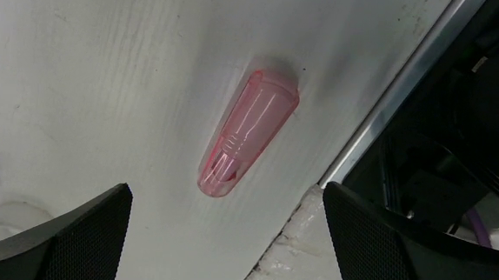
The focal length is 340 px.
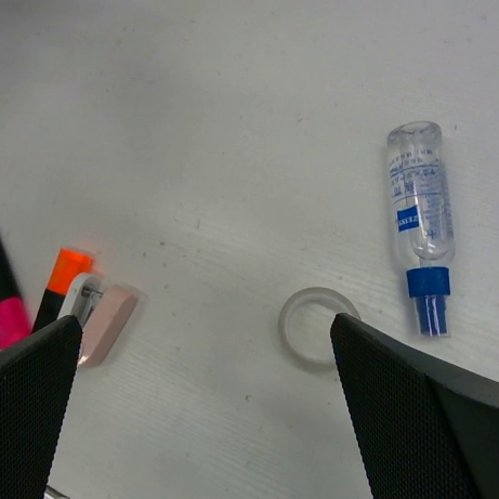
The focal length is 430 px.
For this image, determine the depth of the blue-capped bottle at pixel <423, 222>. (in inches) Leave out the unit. 9.6
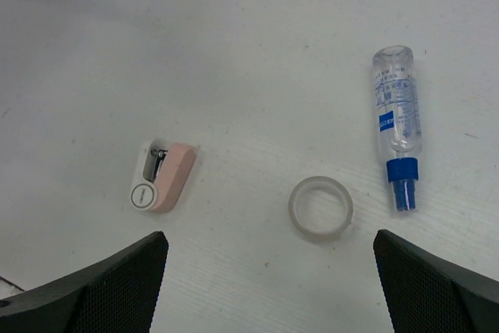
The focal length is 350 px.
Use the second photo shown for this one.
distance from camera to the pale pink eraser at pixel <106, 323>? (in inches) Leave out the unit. 11.2
